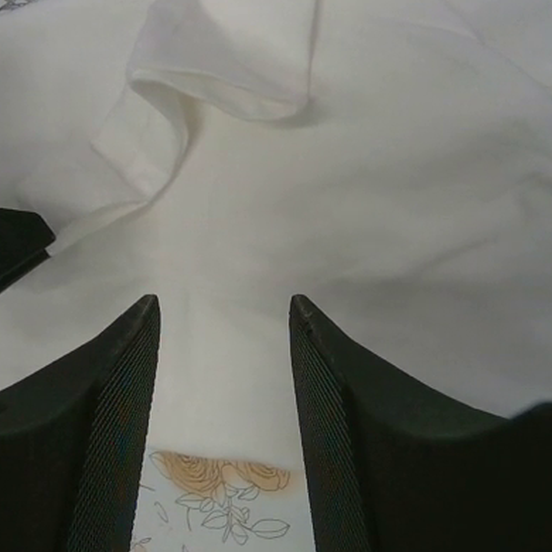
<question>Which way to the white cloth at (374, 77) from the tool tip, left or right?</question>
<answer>right</answer>
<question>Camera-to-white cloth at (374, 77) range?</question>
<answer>approximately 18.3 cm</answer>
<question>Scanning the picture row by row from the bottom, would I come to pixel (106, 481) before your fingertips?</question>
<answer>yes</answer>
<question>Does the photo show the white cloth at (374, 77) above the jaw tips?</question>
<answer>yes</answer>
